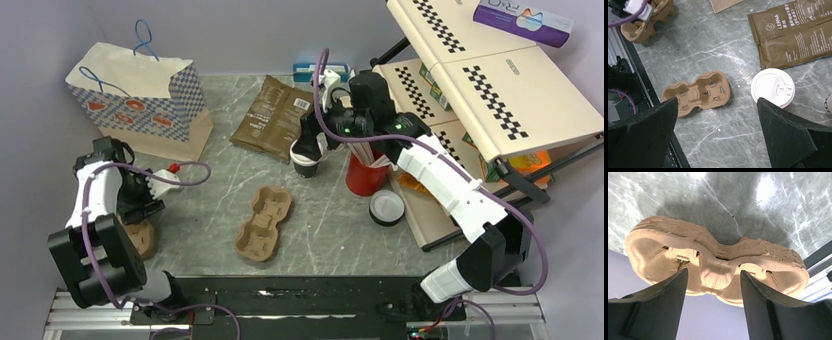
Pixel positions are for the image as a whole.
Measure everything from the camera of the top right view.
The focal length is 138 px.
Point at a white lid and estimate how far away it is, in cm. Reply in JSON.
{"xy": [772, 87], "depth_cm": 28.3}
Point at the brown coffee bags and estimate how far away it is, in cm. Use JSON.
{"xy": [790, 35], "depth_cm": 37.9}
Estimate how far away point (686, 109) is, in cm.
41.5
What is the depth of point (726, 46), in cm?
45.2
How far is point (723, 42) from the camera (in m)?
0.456
